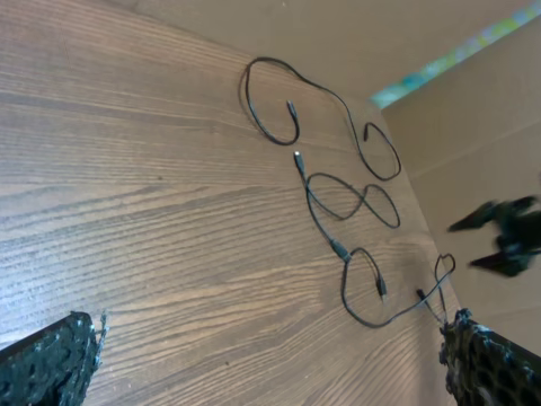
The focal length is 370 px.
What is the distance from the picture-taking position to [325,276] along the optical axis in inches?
22.26

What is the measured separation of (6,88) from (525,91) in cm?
95.7

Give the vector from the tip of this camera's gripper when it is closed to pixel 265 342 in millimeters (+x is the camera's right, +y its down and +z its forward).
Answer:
(-7, 132, 341)

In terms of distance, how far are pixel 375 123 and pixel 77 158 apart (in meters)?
0.78

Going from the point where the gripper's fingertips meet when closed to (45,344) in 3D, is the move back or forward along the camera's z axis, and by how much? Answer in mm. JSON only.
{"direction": "back", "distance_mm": 18}

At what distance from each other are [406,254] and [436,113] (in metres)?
0.40

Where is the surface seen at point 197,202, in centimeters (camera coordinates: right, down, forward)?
(-8.8, -0.1, 44.5)

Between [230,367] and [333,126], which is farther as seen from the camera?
[333,126]

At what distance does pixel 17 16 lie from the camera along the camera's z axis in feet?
1.22

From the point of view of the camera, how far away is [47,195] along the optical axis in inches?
12.92

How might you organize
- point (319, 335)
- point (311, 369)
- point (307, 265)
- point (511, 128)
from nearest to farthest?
point (311, 369), point (319, 335), point (307, 265), point (511, 128)

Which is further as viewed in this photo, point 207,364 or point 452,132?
point 452,132

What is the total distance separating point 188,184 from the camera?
0.45 metres

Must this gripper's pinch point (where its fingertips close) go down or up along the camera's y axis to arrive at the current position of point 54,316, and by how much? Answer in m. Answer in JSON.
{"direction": "down", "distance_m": 0.058}

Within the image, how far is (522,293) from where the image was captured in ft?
2.64

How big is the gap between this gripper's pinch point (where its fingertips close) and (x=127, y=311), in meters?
0.28

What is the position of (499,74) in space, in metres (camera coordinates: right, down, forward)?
(0.539, -0.301, 0.846)

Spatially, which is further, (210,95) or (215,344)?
(210,95)

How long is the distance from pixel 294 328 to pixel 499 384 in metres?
0.42

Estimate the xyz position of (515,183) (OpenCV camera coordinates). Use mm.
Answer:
(558, -45, 820)

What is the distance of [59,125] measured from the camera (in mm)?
358

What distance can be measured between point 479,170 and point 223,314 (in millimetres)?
750

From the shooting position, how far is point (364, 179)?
0.79m

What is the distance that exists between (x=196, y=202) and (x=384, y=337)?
40.5cm

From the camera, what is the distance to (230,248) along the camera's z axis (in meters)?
0.45

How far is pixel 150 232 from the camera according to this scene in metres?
0.39

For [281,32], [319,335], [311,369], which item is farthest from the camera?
[281,32]
